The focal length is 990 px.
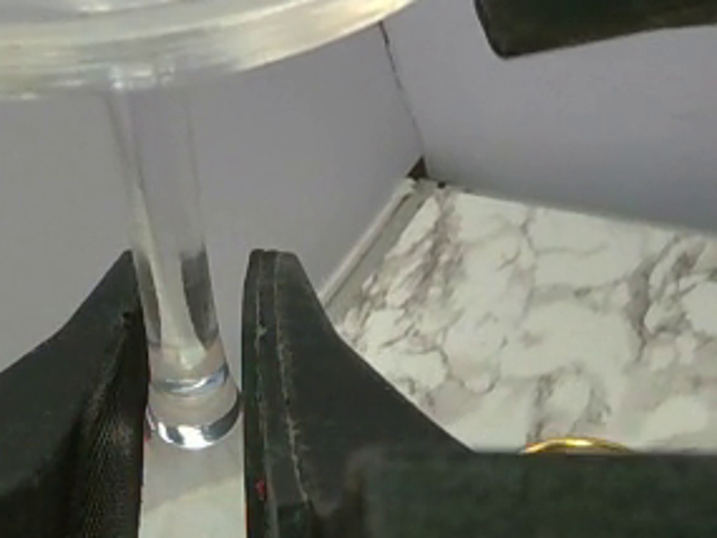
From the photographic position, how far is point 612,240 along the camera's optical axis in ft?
2.706

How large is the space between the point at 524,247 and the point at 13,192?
0.432m

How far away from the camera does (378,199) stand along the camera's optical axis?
3.063 ft

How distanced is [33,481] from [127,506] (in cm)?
3.0

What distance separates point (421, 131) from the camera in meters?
0.968

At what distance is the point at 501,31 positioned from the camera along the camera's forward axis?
149 mm

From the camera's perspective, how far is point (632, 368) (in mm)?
729

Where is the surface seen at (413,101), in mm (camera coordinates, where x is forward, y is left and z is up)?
(944, -52, 161)

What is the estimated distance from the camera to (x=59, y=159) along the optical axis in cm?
61.9

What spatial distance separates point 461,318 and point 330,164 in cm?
17.5

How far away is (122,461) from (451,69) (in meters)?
0.828

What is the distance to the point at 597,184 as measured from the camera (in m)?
0.898

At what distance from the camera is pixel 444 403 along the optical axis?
0.749 meters

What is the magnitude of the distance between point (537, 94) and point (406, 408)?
79.8 cm

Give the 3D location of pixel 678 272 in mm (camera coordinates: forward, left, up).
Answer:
(782, -241, -1)

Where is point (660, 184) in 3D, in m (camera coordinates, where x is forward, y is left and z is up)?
(0.861, -0.254, 0.073)

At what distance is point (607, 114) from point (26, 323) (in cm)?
49.7

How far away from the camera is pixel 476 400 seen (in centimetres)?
74.2
